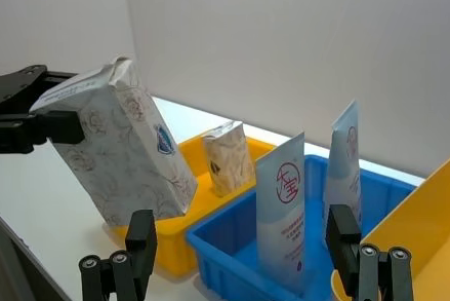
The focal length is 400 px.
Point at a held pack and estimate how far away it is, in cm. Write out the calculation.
Position in the image: (126, 149)
Opposite edges: (74, 175), (166, 125)
Apparent span = sqrt((166 - 74)^2 + (175 - 125)^2) = 105 px
Actual span ≈ 6.9 cm
Depth = focal length * actual span / apparent span = 400 * 6.9 / 105 = 26.3 cm
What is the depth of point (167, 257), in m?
0.46
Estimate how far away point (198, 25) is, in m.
0.81
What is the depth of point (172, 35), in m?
0.89
